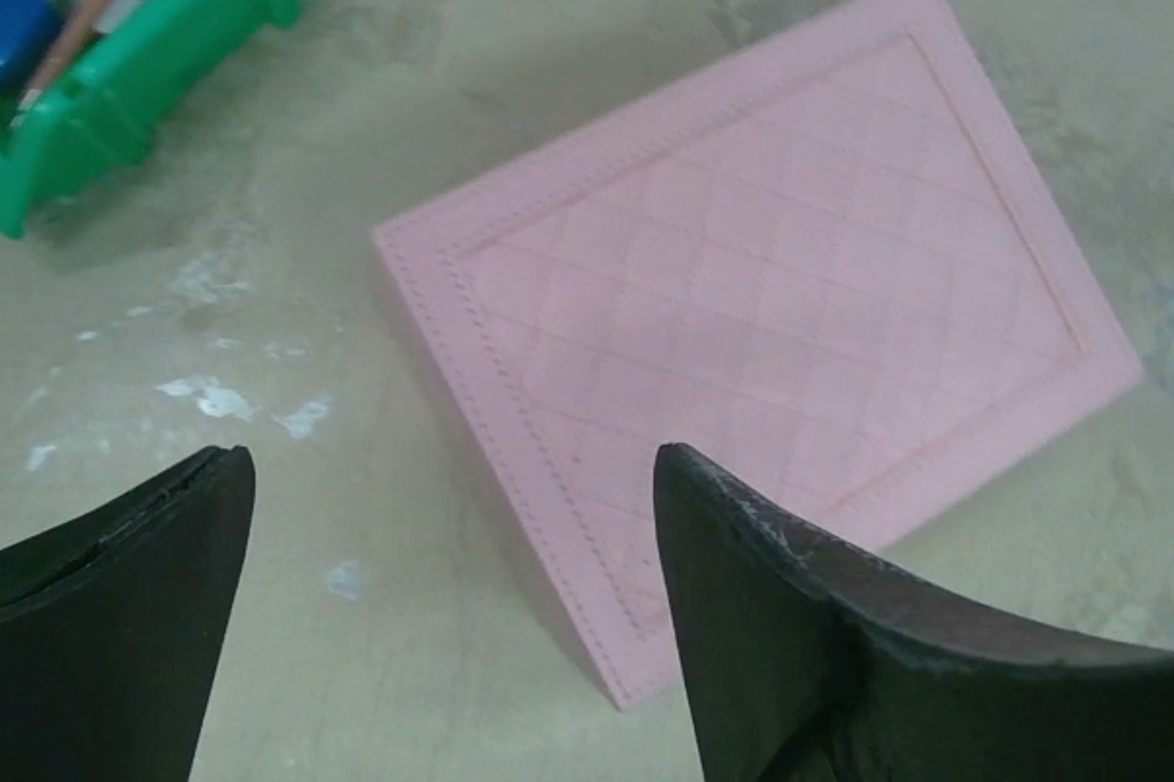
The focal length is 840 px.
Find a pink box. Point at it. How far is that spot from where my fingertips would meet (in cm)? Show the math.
Where the fingertips would meet: at (450, 463), depth ≈ 14.8 cm
Pink box: at (765, 275), depth ≈ 28.3 cm
Ahead = object depth - fingertip depth = 28.3 - 14.8 = 13.5 cm
Right of the fingertips ≈ 9.9 cm
Down from the fingertips ≈ -4.1 cm
Total distance = sqrt(ahead^2 + right^2 + down^2) = sqrt(13.5^2 + 9.9^2 + (-4.1)^2) = 17.2 cm
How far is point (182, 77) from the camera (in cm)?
34.1
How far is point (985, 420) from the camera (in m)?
0.289
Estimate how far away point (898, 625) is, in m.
0.072
